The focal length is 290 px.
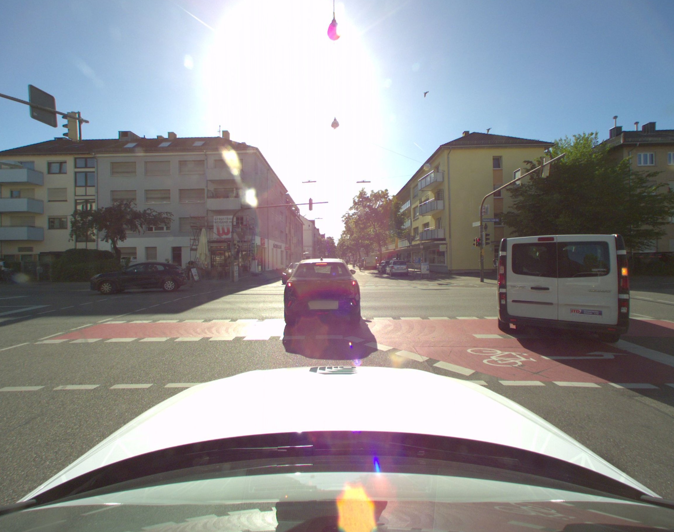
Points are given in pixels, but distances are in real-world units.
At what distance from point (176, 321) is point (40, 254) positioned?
32.6 metres

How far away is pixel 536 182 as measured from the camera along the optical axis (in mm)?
22096

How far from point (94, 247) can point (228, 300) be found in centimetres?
2655

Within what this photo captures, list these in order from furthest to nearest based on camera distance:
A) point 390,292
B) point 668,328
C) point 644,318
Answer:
1. point 390,292
2. point 644,318
3. point 668,328

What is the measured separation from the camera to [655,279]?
1810 cm

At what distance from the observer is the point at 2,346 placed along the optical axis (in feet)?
17.7

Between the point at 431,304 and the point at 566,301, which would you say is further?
the point at 431,304

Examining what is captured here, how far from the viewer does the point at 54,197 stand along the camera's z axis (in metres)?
27.6

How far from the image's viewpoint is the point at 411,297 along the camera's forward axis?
10.9 m

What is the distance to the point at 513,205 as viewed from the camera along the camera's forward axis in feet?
90.8

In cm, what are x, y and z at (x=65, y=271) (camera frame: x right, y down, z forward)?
(-2007, 37, 2048)

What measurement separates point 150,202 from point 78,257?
28.0 feet

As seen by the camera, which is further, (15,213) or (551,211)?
(15,213)

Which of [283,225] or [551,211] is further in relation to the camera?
[283,225]

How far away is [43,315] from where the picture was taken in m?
8.27

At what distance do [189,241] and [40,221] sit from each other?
15.2 m

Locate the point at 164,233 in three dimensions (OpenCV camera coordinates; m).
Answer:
(-17.04, -3.19, 27.55)

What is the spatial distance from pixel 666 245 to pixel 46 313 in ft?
147

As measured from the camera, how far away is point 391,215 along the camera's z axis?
111ft

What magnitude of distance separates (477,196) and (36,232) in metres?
43.0

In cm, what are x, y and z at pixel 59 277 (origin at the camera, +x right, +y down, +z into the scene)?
(-2044, 81, 2039)

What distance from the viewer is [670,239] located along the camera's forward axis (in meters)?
27.9

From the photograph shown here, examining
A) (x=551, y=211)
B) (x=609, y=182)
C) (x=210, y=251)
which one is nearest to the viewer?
(x=609, y=182)
